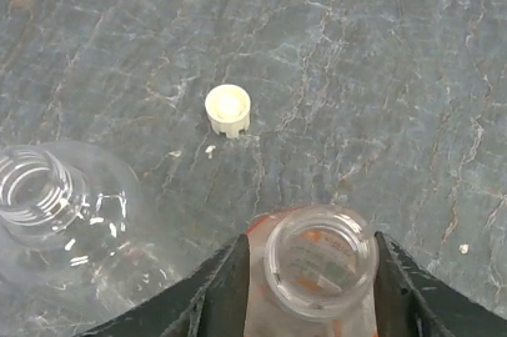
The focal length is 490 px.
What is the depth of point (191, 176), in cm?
36.0
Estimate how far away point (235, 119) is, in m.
0.356
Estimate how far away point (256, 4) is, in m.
0.428
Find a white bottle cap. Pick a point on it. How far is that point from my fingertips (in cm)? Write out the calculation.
Where the fingertips would meet: pixel (311, 247), depth ≈ 14.9 cm
White bottle cap: pixel (227, 104), depth ≈ 36.0 cm
Ahead = object depth - fingertip depth = 36.0 - 14.9 = 21.1 cm
Right of the fingertips ≈ -6.4 cm
Down from the fingertips ≈ -7.9 cm
Straight-line distance = √(ahead² + right² + down²) = √(21.1² + (-6.4)² + (-7.9)²) = 23.4 cm
